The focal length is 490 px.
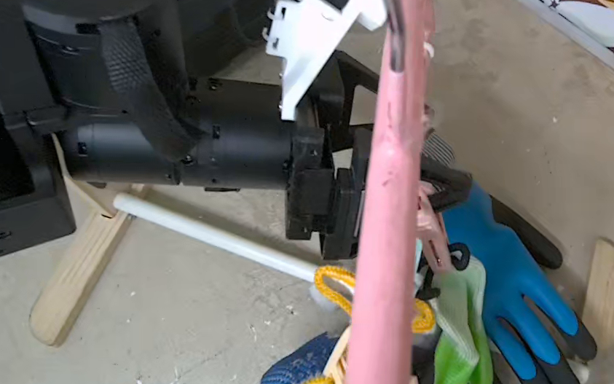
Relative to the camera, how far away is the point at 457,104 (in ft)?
1.584

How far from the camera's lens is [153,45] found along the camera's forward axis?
21.3 centimetres

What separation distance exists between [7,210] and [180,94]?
0.080 metres

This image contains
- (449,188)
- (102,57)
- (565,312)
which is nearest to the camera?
(102,57)

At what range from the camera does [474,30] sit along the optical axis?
0.514m

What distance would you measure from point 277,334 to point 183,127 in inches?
9.02

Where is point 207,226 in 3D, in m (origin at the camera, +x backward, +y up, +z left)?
(-0.469, -0.026, 0.080)

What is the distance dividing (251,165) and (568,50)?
0.405 m

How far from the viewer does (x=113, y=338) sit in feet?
1.482

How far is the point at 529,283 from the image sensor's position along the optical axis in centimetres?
35.4

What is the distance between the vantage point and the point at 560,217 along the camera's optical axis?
0.422 meters

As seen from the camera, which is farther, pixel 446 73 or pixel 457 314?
pixel 446 73

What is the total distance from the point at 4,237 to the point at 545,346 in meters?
0.328

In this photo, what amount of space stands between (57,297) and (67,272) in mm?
20

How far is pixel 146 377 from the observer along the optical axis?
0.436m

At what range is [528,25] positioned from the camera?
507 mm

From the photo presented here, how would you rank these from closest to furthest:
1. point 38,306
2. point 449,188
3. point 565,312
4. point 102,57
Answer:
point 102,57, point 449,188, point 565,312, point 38,306

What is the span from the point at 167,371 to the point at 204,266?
0.262ft

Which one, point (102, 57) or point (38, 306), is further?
point (38, 306)

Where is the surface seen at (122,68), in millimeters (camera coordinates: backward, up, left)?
(-209, 45, 67)

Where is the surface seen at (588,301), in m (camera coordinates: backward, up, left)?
(-0.392, -0.091, -0.246)

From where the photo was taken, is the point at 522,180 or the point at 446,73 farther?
the point at 446,73

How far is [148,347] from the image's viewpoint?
1.457 ft
